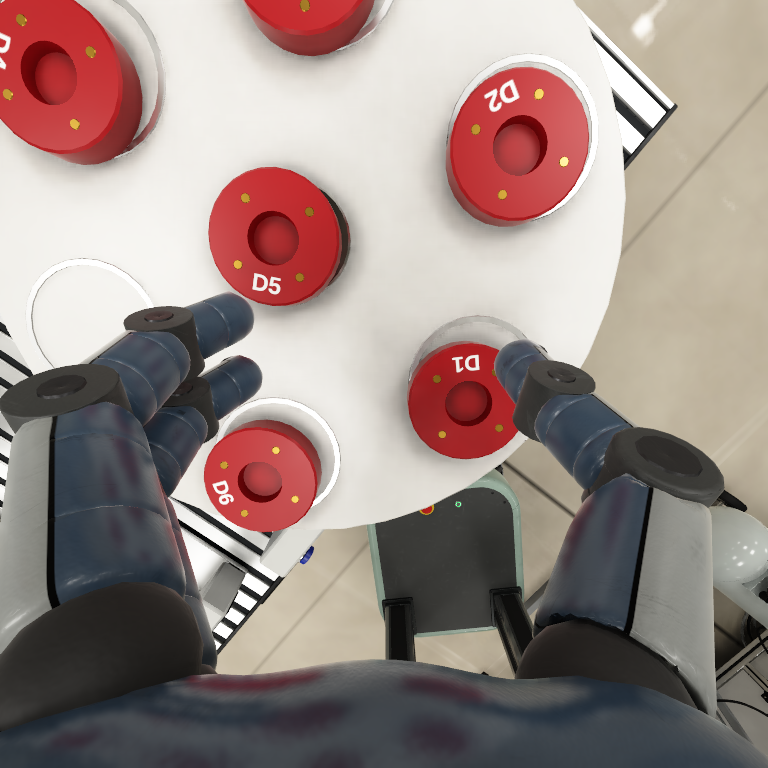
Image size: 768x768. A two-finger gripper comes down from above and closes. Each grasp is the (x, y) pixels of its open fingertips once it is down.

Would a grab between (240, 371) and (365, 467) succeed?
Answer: No

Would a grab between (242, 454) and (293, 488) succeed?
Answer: No

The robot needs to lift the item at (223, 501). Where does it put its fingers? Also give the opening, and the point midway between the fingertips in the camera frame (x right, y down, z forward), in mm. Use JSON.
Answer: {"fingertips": [[202, 429], [330, 512]], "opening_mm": 78, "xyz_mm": [-60, 45, 189]}

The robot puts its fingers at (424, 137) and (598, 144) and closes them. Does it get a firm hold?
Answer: Yes

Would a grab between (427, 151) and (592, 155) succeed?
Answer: Yes

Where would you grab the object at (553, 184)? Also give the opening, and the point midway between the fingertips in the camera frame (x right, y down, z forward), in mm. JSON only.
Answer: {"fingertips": [[443, 91], [572, 221]], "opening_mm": 78, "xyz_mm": [54, -97, 158]}

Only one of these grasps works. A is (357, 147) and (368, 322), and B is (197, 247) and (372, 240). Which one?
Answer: B

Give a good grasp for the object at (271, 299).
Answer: [[244, 319], [327, 158]]

